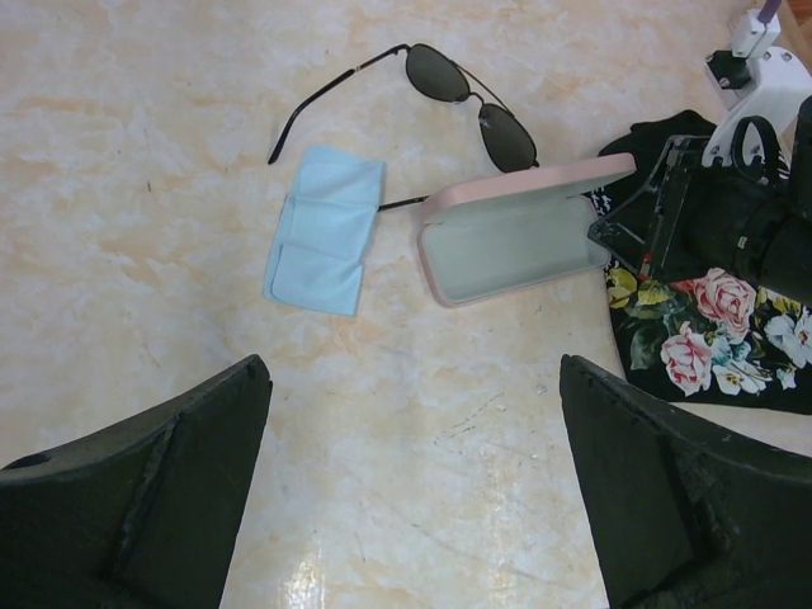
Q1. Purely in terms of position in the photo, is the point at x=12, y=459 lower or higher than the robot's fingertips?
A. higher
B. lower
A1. B.

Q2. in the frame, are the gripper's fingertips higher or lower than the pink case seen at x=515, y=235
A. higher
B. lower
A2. B.

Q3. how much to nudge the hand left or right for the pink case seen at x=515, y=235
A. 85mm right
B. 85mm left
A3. A.

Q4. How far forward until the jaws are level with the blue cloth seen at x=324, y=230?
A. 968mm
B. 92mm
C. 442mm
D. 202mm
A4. D.

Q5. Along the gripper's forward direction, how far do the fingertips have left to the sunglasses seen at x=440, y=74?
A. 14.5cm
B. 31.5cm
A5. B.

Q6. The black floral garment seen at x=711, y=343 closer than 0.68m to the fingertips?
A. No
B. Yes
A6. B.

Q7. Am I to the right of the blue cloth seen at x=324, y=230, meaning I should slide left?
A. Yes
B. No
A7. A.

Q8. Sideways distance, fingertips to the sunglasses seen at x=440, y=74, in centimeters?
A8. 1.9cm right

